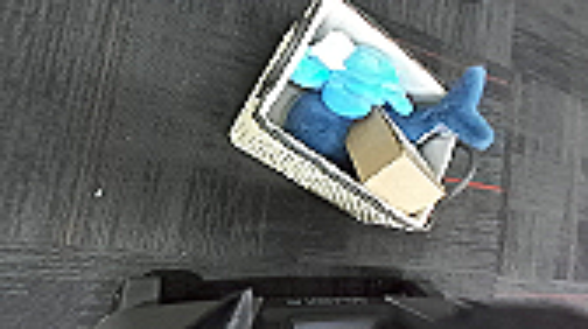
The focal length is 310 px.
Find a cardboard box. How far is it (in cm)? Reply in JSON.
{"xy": [393, 173], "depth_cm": 51.0}
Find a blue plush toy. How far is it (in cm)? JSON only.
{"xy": [453, 113], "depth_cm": 58.9}
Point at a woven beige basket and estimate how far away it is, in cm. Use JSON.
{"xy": [260, 138], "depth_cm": 52.2}
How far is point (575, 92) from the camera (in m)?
1.09
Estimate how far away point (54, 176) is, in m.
0.52
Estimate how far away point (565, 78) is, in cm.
107.2
